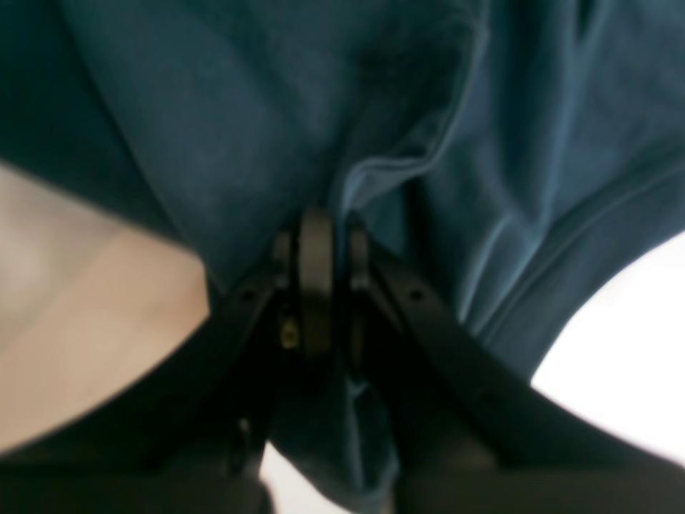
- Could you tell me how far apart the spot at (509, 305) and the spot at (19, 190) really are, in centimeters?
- 17.6 cm
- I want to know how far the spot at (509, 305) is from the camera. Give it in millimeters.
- 134 mm
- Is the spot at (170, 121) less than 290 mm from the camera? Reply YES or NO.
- YES
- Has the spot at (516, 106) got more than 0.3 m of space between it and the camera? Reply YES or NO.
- NO
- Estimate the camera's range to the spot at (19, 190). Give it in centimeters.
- 13.5 cm
